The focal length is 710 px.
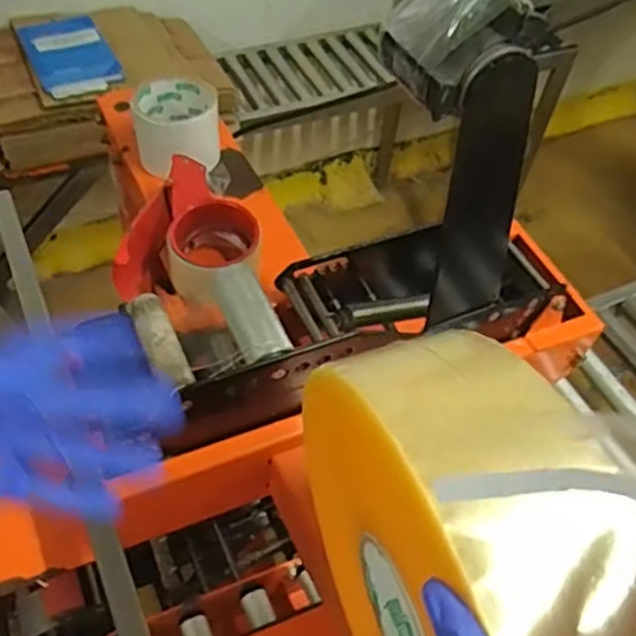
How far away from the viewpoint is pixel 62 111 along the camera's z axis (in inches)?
59.27

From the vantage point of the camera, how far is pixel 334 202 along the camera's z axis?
99.51 inches

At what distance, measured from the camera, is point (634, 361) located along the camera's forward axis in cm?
109.1

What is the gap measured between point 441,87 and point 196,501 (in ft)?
1.163

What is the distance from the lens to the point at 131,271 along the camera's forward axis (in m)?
0.647

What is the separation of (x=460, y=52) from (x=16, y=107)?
1.346 meters

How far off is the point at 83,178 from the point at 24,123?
0.675 ft

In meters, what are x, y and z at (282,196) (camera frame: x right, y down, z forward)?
(-0.123, -0.413, 2.427)

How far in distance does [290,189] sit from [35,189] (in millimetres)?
994

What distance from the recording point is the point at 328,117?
224.1 centimetres

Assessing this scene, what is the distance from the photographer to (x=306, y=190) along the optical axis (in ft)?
8.061

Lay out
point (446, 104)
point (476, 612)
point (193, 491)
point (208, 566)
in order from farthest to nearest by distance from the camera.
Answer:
point (208, 566) → point (193, 491) → point (446, 104) → point (476, 612)

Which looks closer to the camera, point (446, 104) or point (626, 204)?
point (446, 104)

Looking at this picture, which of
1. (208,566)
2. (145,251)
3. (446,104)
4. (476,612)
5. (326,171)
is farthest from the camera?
(326,171)

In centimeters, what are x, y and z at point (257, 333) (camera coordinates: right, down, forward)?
(-4.4, 1.1, 50.8)

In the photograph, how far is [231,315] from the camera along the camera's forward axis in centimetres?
51.1

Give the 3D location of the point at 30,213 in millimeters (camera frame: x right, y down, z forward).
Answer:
(-684, -248, 1663)

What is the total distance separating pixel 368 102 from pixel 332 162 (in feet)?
0.902

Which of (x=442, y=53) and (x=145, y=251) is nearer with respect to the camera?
(x=442, y=53)

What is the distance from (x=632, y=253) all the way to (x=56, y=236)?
176.0cm

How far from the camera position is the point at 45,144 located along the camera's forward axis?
1554mm

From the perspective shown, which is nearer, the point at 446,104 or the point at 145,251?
the point at 446,104

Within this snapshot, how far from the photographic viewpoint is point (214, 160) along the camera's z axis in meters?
0.763
